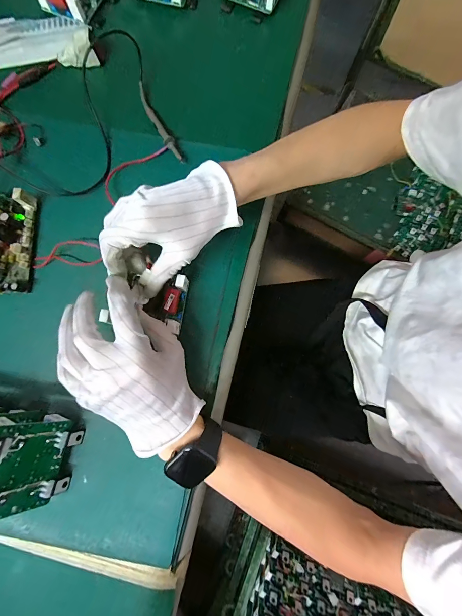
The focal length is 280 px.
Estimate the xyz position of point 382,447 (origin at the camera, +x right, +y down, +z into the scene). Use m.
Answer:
(0.258, 0.237, 0.486)

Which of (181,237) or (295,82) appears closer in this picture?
(181,237)

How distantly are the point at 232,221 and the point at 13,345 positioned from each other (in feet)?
0.974

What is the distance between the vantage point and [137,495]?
0.314m

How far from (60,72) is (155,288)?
37.4cm

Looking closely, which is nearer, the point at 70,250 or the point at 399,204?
the point at 70,250

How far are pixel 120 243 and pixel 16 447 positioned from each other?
212 millimetres

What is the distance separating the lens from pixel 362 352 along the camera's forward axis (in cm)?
49.4

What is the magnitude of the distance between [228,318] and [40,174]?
314mm

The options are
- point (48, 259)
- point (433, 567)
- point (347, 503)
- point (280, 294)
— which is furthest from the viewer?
point (280, 294)

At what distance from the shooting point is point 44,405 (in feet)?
1.075

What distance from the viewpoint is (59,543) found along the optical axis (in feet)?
0.993

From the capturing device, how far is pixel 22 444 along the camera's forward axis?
270 mm

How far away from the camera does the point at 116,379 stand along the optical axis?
0.782 feet

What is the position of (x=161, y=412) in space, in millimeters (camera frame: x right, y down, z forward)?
(-65, 98, 267)

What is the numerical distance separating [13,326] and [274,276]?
1.072 meters

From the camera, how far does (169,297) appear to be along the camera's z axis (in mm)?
314

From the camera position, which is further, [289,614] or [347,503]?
[289,614]

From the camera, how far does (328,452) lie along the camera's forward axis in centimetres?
92.8

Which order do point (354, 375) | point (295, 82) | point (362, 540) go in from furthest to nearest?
point (354, 375)
point (295, 82)
point (362, 540)

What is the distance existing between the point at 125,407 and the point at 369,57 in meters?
1.283

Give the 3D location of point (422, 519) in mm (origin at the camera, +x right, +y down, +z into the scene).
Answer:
(521, 574, 774)

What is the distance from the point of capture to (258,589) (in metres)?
0.576
